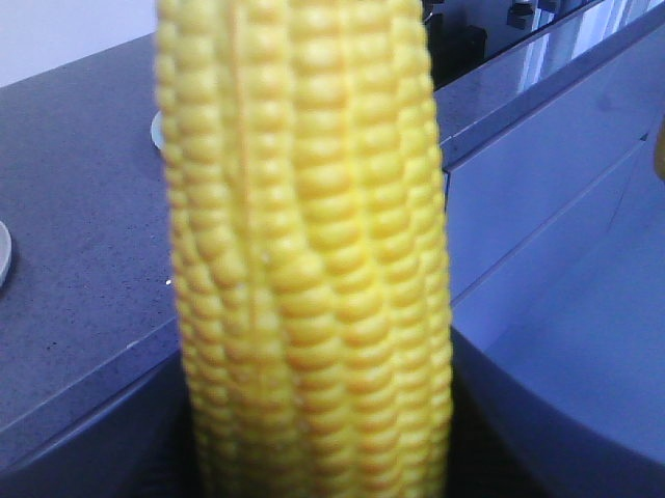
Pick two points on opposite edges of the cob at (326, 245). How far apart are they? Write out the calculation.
True size ~ 4.4 cm
Edges: (173, 255), (443, 239)
Apparent size = sqrt((443 - 173)**2 + (255 - 239)**2) = 270 px
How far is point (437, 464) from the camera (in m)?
0.089
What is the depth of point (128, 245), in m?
0.520
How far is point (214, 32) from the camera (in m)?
0.068
